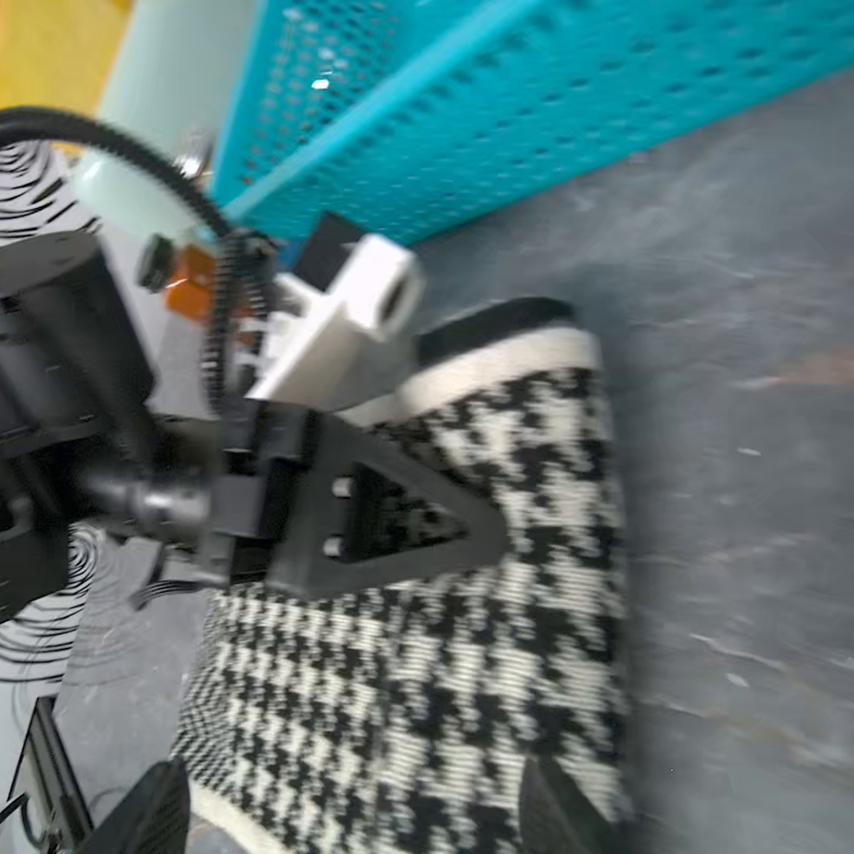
Along the line the hand is pointing, how far ahead of the fingertips does the scarf seen at (433, 666) lie? Answer in centimetres. Format: JSON Answer: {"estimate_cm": 9}
To center the gripper on the scarf seen at (433, 666), go left or right? Format: JSON Answer: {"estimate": "right"}
